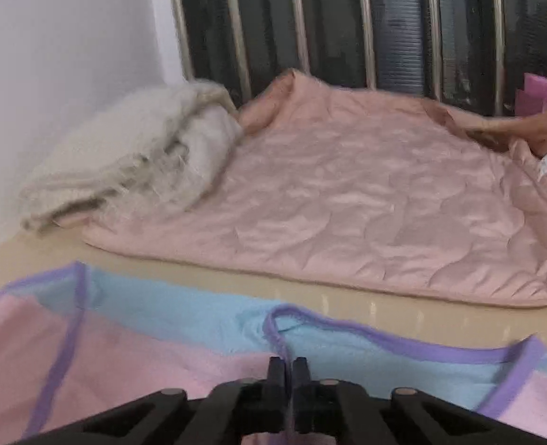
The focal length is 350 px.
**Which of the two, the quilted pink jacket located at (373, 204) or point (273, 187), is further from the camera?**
point (273, 187)

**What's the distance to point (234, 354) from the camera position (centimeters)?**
18.9 cm

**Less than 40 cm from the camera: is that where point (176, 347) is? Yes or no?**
yes

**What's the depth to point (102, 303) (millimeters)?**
253 mm

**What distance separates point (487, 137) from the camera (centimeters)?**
45.9 cm

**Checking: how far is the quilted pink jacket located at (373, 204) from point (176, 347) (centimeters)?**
21.9 cm

